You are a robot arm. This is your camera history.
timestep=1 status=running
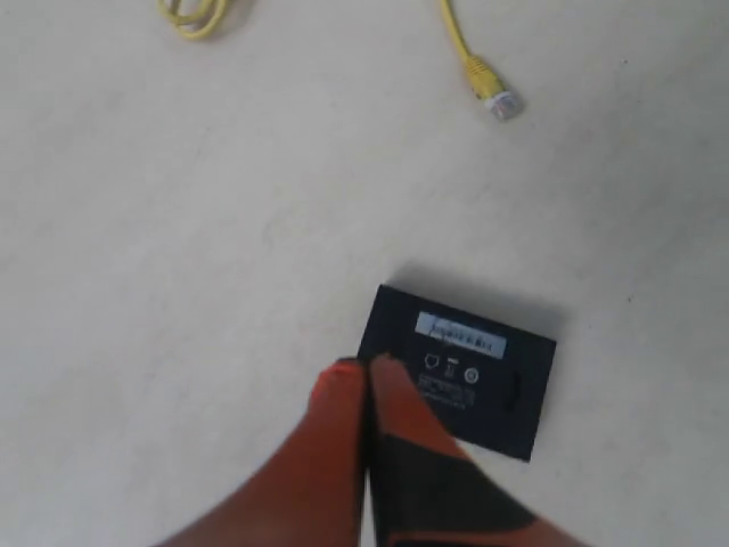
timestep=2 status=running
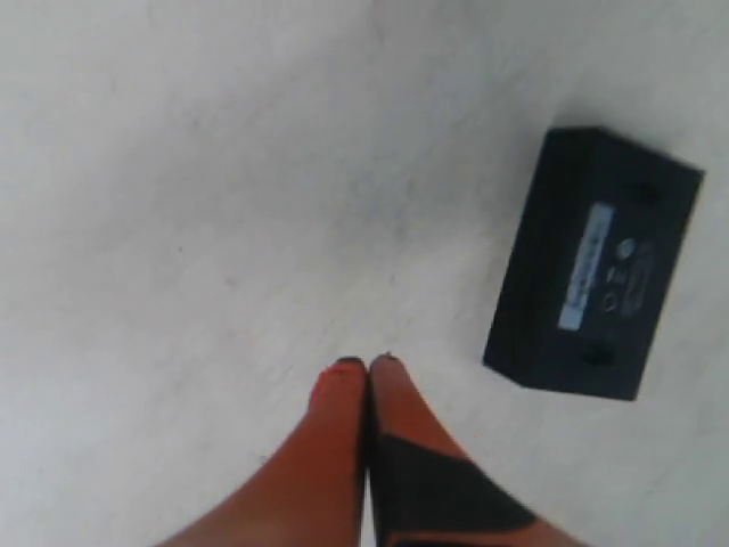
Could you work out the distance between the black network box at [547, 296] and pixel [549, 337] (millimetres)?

13 millimetres

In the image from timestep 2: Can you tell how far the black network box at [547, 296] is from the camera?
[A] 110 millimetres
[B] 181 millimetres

B

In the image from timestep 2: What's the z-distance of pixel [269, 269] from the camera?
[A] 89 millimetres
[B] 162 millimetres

B

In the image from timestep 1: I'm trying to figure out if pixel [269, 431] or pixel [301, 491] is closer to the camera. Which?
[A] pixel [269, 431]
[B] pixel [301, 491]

B

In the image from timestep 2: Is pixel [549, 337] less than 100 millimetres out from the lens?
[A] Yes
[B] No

B

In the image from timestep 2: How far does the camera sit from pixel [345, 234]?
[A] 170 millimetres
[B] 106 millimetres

A

